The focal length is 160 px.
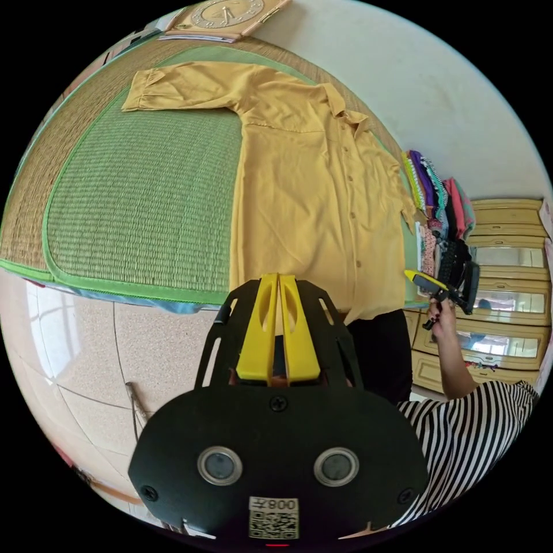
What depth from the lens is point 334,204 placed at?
31.1cm

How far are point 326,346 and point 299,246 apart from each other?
0.212 m

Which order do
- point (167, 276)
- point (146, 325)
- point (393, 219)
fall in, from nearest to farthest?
point (167, 276), point (393, 219), point (146, 325)

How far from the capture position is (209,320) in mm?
719

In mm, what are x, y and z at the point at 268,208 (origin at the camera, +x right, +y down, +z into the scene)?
(-16, -110, 232)

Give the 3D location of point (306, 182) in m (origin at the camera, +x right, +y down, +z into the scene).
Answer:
(0.052, -0.187, 0.273)

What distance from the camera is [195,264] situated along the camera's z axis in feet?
0.604

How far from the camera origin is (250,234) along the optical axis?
0.710 ft

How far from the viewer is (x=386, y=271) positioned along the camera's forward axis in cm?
42.1

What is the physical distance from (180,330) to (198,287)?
25.65 inches

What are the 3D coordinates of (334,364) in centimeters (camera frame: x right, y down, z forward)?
(2.4, 3.7, 6.4)

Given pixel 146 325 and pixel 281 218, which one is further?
pixel 146 325

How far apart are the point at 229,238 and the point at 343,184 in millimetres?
310

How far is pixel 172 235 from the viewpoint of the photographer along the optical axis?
170mm

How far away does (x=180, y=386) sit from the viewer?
666 millimetres

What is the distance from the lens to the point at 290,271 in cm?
25.3

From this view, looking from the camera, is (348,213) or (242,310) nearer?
(242,310)

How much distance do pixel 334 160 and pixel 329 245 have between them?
227mm

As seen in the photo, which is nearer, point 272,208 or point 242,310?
point 242,310

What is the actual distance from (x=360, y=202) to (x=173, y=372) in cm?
105.6

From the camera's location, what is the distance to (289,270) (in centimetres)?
25.2

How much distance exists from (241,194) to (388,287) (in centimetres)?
47.2

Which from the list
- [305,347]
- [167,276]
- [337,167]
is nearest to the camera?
[305,347]
